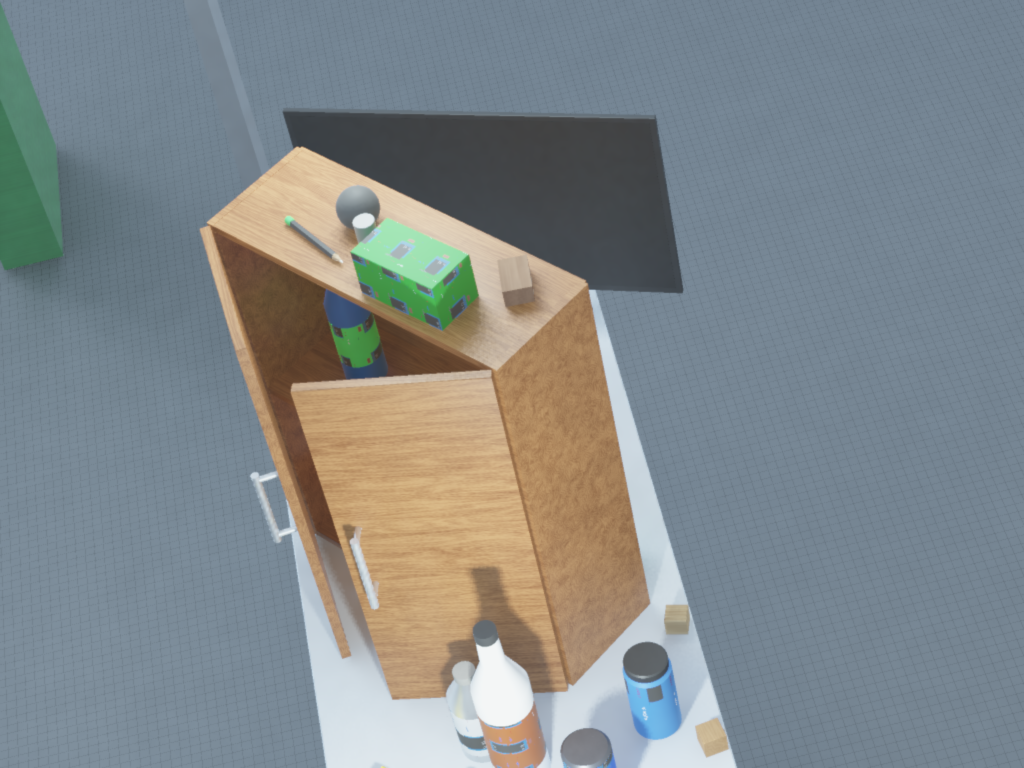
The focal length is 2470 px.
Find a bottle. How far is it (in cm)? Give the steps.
Location: (355, 338)
Endpoints: (334, 339), (376, 326)
Size in the image = √((376 − 334)² + (339 − 326)²) = 44 px
Actual size ≈ 5.9 cm
Distance from the camera = focal length × actual size ÷ size in the image = 2470 × 5.9 ÷ 44 = 331.2 cm
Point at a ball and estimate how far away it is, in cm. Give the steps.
Location: (356, 204)
Endpoints: (336, 213), (377, 198)
Size in the image = √((377 − 336)² + (213 − 198)²) = 44 px
Actual size ≈ 5.5 cm
Distance from the camera = focal length × actual size ÷ size in the image = 2470 × 5.5 ÷ 44 = 308.8 cm
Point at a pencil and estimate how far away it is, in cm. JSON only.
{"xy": [312, 238], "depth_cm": 313.0}
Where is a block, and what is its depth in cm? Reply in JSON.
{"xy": [516, 280], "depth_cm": 299.1}
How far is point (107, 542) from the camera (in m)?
4.782
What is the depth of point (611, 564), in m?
3.317
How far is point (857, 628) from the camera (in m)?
4.344
